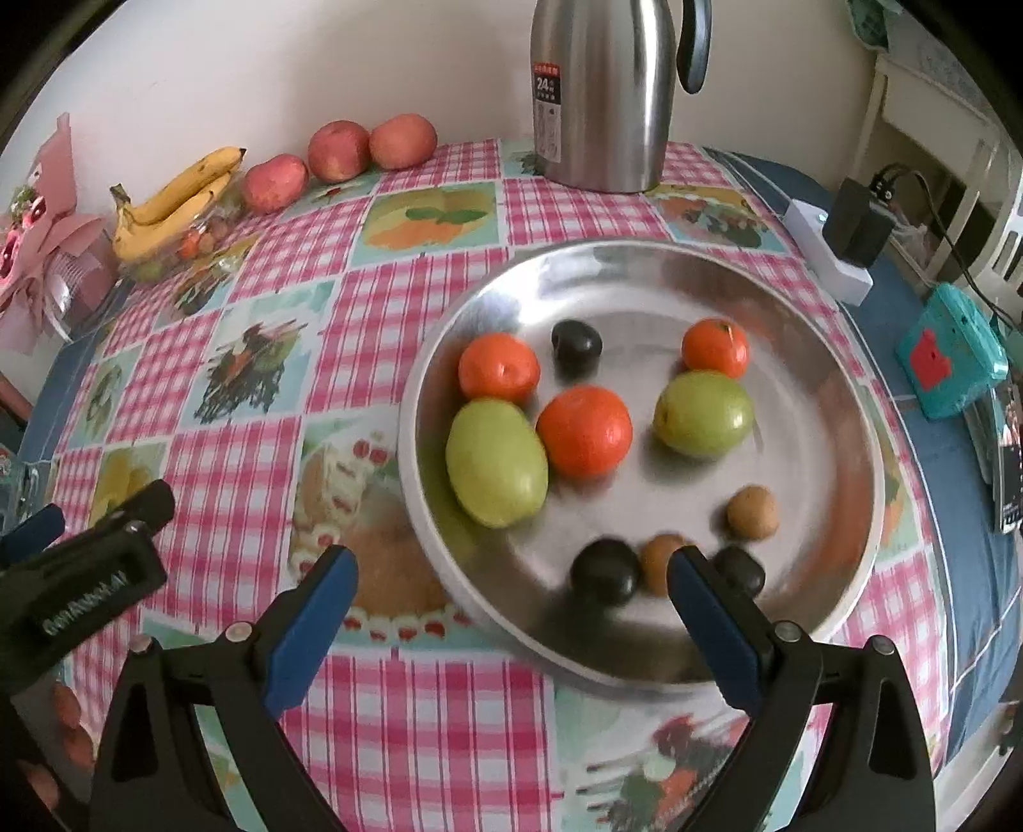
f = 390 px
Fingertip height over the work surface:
33 mm.
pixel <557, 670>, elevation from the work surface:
34 mm.
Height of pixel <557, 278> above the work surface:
19 mm.
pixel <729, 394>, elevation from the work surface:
34 mm.
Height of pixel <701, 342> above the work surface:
24 mm.
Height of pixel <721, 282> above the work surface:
23 mm.
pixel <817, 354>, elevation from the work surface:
26 mm.
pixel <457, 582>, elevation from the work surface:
34 mm.
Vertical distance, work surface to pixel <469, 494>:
28 mm.
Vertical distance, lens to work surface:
165 mm.
